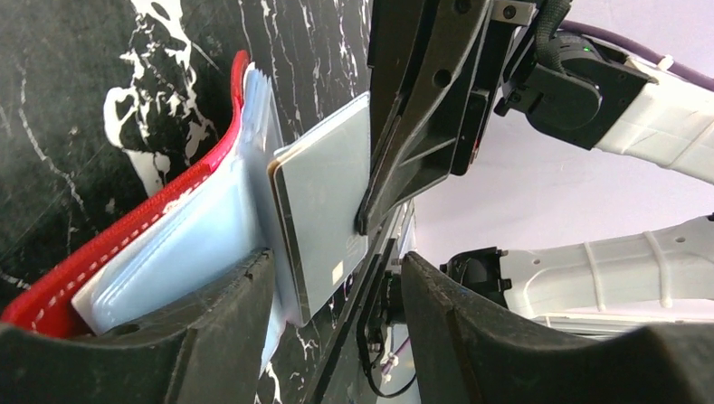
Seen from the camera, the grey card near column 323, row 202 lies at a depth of 6 in.
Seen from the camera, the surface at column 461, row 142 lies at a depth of 9 in.
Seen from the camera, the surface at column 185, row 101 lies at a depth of 6 in.
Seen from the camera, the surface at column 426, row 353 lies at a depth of 4 in.
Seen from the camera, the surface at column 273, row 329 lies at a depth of 6 in.
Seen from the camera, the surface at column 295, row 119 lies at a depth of 10 in.
